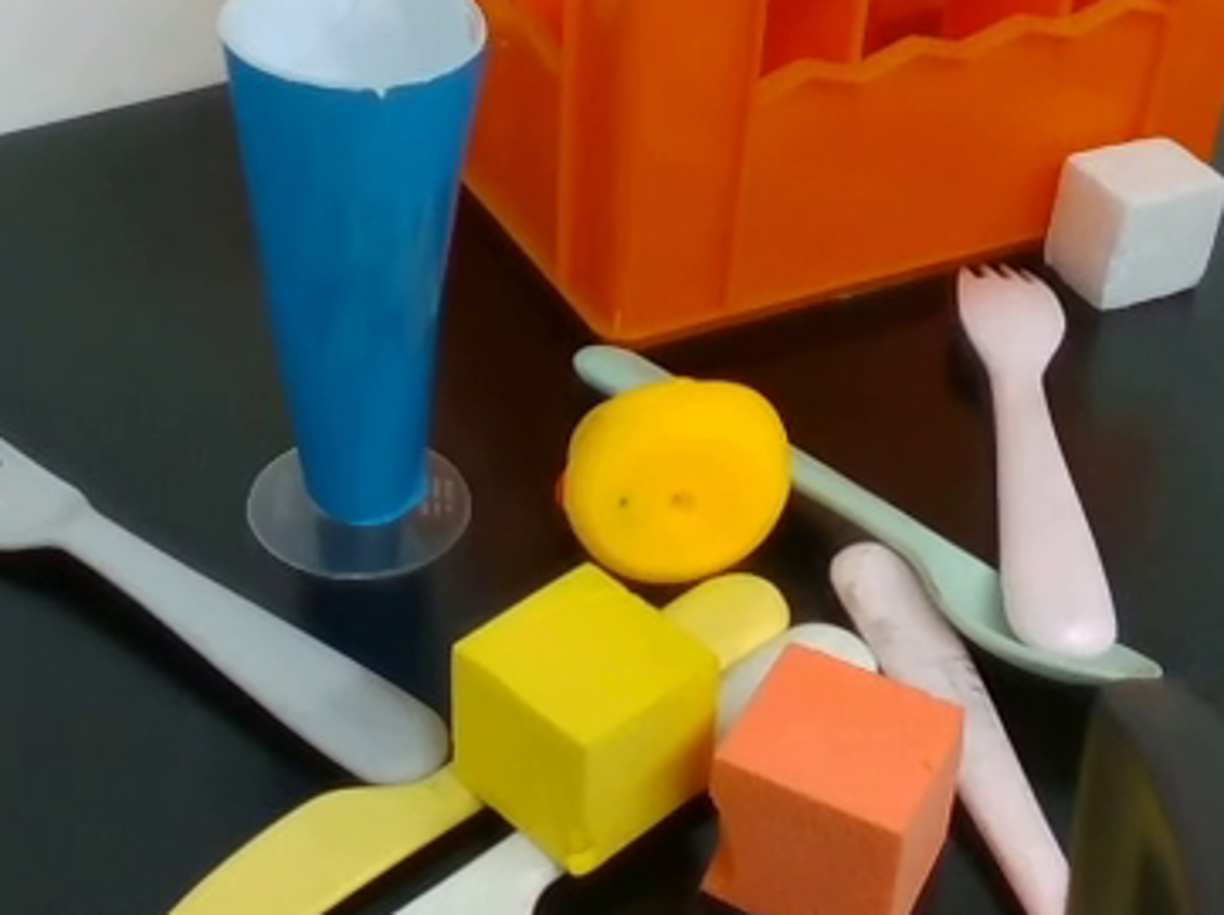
In a vertically flipped version of this photo, is the white cube at <1137, 215> on the right or left?
Right

Does nudging the white cube at <1137, 215> on its right side, as the camera sees it, move it farther or closer, relative to the yellow knife at <344, 838>?
Closer

